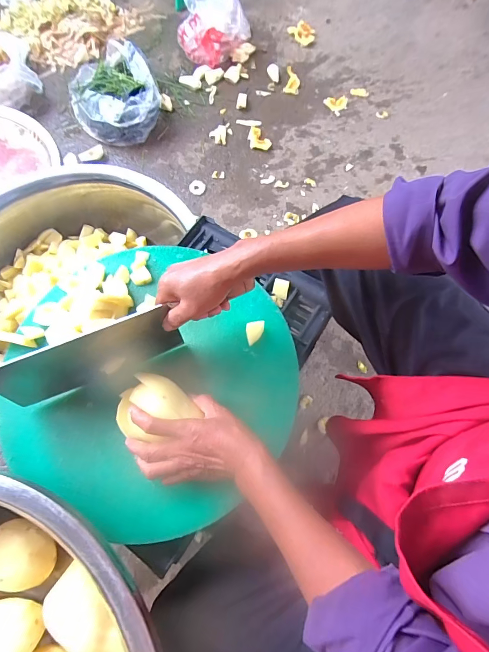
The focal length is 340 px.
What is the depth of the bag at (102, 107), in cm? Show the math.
Endpoints: (115, 40), (115, 146)
Real span: about 34.8 cm
Span in pixels = 146 - 40 = 106 px
Distance from the camera = focal length * real span / span in pixels = 340 * 34.8 / 106 = 111.6 cm
